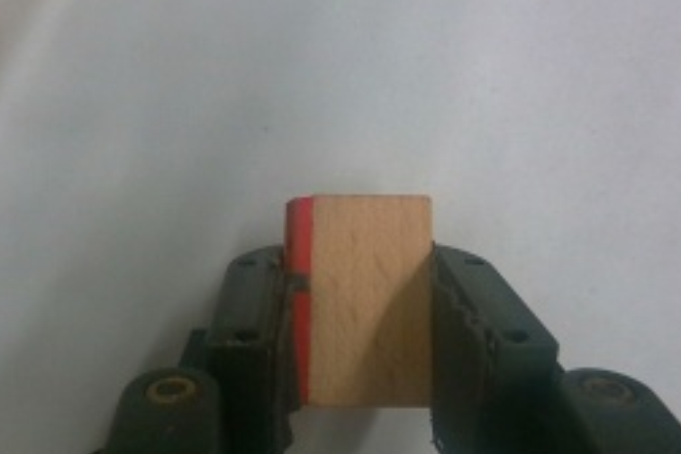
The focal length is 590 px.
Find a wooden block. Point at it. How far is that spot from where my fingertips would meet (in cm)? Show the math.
Where the fingertips would meet: pixel (350, 317), depth ≈ 11.4 cm
Wooden block: pixel (358, 233), depth ≈ 8.7 cm
Ahead = object depth − fingertip depth = 8.7 − 11.4 = -2.7 cm
Right of the fingertips ≈ -0.1 cm
Down from the fingertips ≈ -1.4 cm
Distance = √(ahead² + right² + down²) = √((-2.7)² + (-0.1)² + (-1.4)²) = 3.0 cm
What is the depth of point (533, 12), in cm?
13.9
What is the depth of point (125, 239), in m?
0.133
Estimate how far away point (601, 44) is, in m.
0.138
